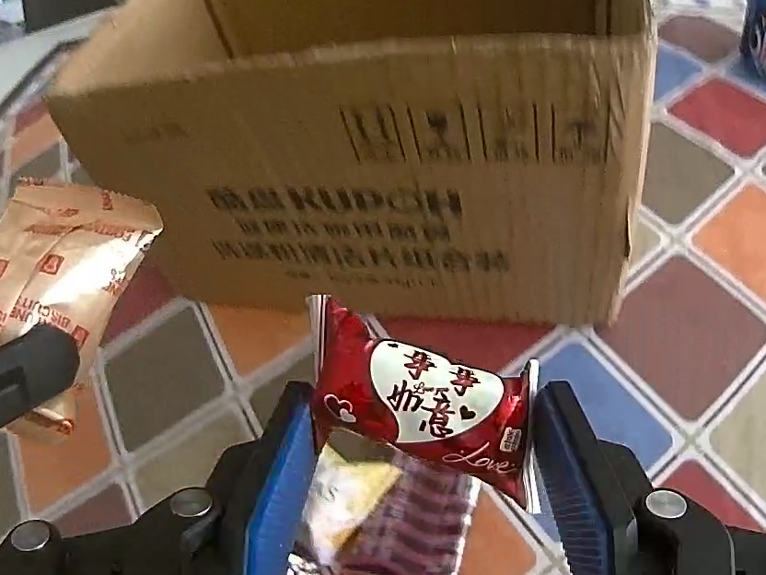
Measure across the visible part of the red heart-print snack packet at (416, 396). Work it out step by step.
Real span ≈ 4.4 cm
Edges: (317, 363), (525, 434)
Span in the image = sqrt((525 - 317)^2 + (434 - 363)^2) = 220 px
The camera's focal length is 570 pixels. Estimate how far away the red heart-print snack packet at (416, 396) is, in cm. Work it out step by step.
Distance = focal length * real span / span in the image = 570 * 4.4 / 220 = 11.4 cm
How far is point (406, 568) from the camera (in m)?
0.19
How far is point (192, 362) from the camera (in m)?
0.28
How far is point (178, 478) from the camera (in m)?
0.23
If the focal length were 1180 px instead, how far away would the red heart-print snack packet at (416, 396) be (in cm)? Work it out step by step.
Distance = focal length * real span / span in the image = 1180 * 4.4 / 220 = 23.6 cm
